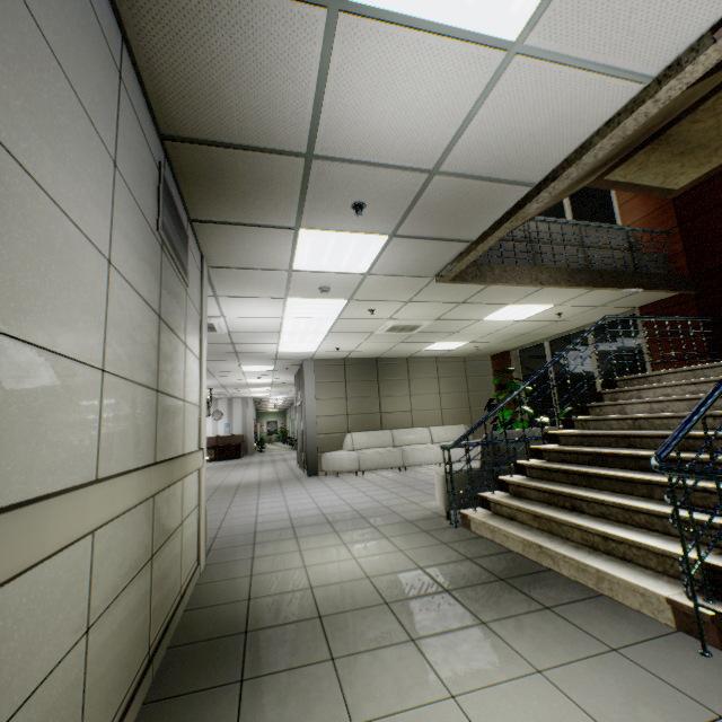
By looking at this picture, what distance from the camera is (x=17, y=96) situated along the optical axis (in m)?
1.01

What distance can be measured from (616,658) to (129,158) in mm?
3691

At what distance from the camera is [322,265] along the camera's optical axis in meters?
4.48

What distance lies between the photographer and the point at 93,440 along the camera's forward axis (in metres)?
1.41

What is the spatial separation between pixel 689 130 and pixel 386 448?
840cm

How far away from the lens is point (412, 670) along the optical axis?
1.95 meters

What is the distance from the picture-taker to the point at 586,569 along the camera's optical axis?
2.77 m

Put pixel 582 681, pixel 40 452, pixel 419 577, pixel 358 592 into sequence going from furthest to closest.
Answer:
pixel 419 577, pixel 358 592, pixel 582 681, pixel 40 452

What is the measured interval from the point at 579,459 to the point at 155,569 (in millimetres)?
4281

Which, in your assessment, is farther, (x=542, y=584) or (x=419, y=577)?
(x=419, y=577)

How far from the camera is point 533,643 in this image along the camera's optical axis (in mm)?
2113

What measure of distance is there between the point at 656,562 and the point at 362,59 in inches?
148

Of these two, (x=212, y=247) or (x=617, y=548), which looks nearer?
(x=617, y=548)

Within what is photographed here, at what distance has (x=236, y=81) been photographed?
6.74 ft

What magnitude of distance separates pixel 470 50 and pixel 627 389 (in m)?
4.56

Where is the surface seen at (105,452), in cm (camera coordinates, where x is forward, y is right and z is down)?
(152, -108, 39)

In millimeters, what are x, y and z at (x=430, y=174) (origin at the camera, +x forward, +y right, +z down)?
(2959, 569, -1530)

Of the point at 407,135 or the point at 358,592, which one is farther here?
the point at 358,592

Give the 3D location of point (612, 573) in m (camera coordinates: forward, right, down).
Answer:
(2.54, 1.77, 1.50)

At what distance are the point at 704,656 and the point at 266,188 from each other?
13.5ft

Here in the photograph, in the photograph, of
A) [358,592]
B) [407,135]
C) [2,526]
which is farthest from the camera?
[358,592]

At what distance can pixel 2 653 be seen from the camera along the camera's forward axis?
0.91 m

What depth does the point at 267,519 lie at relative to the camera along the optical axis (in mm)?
5465
